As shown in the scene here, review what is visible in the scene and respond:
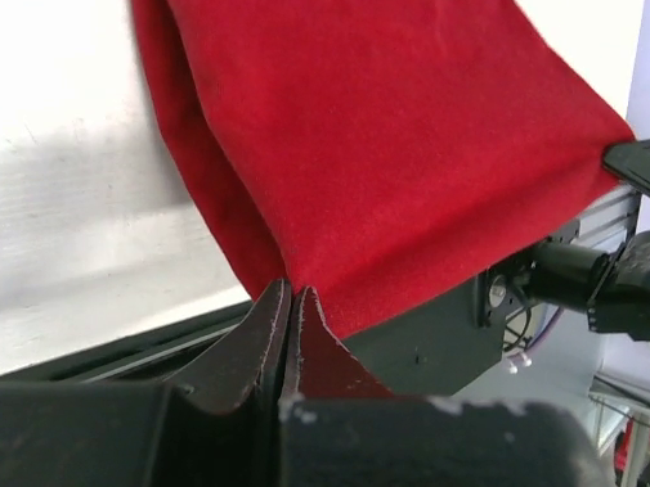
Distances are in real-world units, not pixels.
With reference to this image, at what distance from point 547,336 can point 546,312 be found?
0.98 inches

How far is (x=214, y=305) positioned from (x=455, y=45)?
20.2 cm

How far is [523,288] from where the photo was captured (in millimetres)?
482

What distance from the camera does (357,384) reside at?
7.8cm

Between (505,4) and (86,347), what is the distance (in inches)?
12.57

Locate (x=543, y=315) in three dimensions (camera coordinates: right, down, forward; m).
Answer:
(0.233, 0.077, 0.546)

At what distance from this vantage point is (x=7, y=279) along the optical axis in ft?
0.610

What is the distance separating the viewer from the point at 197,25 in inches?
7.69

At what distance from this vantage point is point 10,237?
0.184 metres

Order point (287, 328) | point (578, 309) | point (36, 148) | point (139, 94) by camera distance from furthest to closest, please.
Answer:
point (578, 309) → point (139, 94) → point (36, 148) → point (287, 328)

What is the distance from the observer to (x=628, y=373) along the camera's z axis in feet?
2.395

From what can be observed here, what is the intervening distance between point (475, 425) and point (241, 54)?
201 mm

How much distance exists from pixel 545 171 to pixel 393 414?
0.270 m

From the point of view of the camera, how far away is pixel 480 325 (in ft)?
1.503

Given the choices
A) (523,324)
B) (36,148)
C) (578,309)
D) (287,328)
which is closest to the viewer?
(287,328)

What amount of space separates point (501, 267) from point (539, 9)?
0.217 metres

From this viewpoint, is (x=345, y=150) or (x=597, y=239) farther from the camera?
(x=597, y=239)

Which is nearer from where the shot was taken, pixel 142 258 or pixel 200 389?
pixel 200 389

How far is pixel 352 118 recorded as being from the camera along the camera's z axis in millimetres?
225

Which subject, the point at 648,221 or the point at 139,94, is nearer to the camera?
the point at 139,94

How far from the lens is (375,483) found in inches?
1.16

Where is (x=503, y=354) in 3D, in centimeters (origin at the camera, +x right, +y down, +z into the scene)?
(17.7, 11.0, 50.7)

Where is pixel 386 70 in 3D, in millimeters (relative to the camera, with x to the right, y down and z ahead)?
(31, -86, 252)
